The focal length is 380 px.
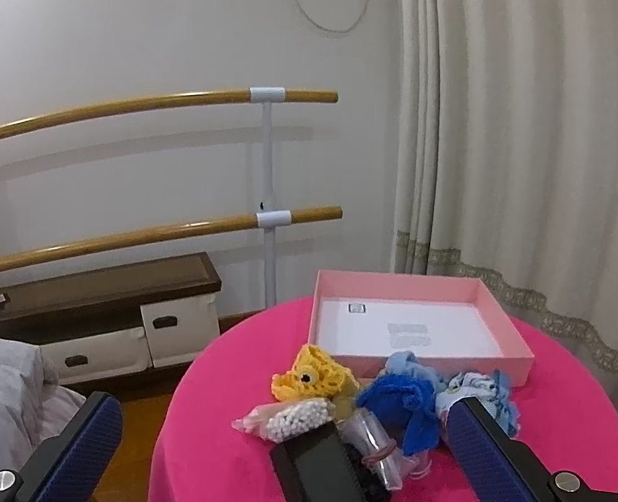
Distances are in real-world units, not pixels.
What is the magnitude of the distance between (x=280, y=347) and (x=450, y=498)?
323mm

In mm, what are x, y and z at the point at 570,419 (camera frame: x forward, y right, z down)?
(371, 333, 199)

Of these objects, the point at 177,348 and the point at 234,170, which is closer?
the point at 177,348

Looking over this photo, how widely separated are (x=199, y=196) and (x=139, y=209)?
0.906 ft

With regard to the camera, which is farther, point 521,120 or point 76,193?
point 76,193

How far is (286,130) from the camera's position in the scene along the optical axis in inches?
69.03

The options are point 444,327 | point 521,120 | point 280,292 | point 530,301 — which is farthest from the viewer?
point 280,292

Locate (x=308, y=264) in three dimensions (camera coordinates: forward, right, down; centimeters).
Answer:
(204.6, -0.5, 7.0)

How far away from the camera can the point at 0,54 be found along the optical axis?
1071 mm

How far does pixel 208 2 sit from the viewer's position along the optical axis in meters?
1.390

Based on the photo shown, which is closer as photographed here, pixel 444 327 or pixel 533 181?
pixel 444 327

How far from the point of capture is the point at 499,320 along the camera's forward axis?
54.4 centimetres

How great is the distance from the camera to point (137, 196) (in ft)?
5.117

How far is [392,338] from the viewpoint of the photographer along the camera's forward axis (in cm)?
56.4

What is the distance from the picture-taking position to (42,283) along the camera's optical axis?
1.398m

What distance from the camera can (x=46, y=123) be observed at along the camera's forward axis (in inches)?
41.52

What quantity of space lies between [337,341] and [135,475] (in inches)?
40.51

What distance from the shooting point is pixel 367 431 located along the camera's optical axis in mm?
343

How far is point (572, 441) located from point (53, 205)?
1.812 m

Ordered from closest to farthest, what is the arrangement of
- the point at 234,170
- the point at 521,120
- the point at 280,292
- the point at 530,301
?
the point at 521,120 → the point at 530,301 → the point at 234,170 → the point at 280,292

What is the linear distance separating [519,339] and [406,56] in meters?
1.534

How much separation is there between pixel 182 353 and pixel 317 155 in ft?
3.629

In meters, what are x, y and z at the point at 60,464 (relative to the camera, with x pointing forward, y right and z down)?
(0.067, -0.058, 0.049)
